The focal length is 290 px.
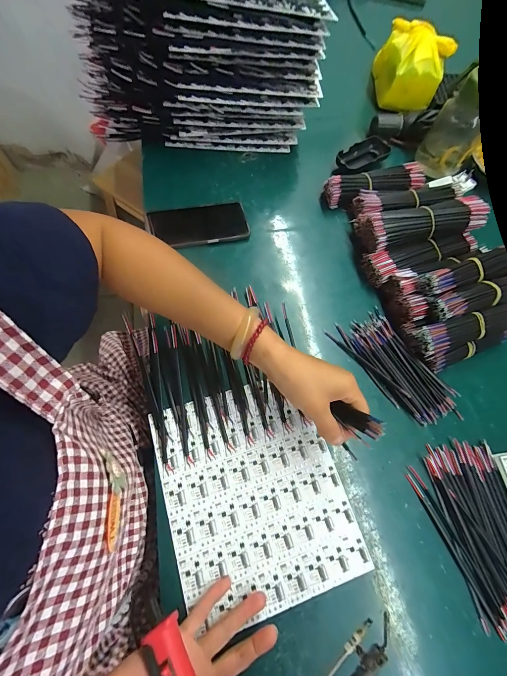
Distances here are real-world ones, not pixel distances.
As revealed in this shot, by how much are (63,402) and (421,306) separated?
1.415ft

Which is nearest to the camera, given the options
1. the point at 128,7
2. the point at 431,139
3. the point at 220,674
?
the point at 220,674

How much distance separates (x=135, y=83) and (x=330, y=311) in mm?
473

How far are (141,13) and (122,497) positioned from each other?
0.59m

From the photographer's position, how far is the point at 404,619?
313 mm

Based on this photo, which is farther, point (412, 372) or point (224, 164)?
point (224, 164)

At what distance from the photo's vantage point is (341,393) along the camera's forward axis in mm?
300

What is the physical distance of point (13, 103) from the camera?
1.18m

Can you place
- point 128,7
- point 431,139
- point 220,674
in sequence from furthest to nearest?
point 431,139 → point 128,7 → point 220,674

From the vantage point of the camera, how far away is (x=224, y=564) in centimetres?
31.8

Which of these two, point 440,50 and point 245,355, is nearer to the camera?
point 245,355

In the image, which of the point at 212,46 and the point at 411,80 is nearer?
the point at 212,46

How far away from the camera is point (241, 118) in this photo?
0.51m

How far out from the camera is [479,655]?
306 mm

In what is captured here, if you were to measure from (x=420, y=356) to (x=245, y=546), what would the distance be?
327 millimetres

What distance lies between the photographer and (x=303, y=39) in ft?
1.41

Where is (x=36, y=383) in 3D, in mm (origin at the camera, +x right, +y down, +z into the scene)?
(-139, 29, 188)

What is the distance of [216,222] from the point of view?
48.3 centimetres

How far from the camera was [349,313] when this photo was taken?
17.64 inches

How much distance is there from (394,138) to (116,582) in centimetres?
79.5

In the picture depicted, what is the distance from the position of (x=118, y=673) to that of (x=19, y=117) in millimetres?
1792

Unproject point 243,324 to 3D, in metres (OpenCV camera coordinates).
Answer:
(-0.010, -0.013, 0.296)

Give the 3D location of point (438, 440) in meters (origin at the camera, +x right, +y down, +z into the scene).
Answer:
(0.241, 0.134, 0.383)
